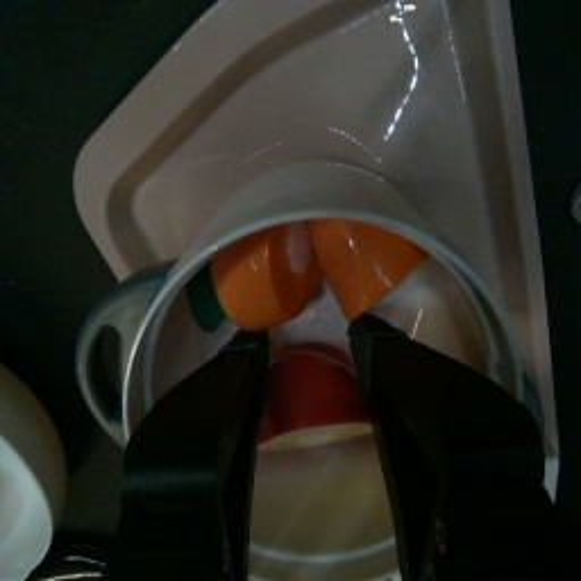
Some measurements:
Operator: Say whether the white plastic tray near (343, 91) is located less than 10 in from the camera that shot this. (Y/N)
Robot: Y.
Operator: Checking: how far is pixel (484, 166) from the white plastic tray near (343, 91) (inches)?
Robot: The distance is about 2.4 in.
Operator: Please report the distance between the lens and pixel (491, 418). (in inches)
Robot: 2.9 in.
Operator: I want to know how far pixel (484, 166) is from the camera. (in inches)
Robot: I'd say 5.6 in.
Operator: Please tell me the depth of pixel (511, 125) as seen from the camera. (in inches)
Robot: The camera is 5.2 in from pixel (511, 125).
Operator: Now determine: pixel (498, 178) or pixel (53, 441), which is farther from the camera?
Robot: My answer is pixel (53, 441).
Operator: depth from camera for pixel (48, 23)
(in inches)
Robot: It's about 4.8 in away.
